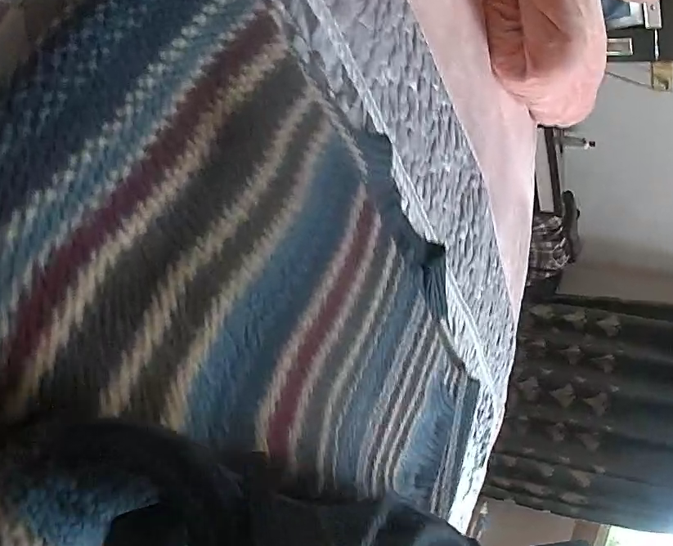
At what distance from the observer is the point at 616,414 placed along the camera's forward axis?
2252 mm

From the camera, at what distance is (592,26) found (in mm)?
654

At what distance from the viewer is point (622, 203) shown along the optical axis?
222.8 centimetres

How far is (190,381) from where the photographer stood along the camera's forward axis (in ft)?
0.508

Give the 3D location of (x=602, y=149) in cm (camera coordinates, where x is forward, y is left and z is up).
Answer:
(200.1, -122.8, 58.0)

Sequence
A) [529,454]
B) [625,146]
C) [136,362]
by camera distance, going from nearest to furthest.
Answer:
[136,362]
[625,146]
[529,454]

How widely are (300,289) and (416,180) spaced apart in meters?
0.230

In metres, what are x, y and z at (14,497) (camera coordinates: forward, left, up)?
(0.085, 0.070, -0.049)

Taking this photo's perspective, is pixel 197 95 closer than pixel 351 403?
Yes

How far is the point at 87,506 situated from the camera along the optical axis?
102mm

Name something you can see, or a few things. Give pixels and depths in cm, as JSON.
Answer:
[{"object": "striped sweater", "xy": [182, 209], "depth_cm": 15.2}]

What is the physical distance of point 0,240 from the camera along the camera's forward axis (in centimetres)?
9.5

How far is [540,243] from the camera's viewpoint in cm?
227.0

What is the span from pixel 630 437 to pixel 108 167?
271.7cm

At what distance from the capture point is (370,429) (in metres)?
0.291

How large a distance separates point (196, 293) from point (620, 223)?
271.2 cm

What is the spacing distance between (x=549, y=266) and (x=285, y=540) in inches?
103.69

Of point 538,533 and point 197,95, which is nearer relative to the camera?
point 197,95
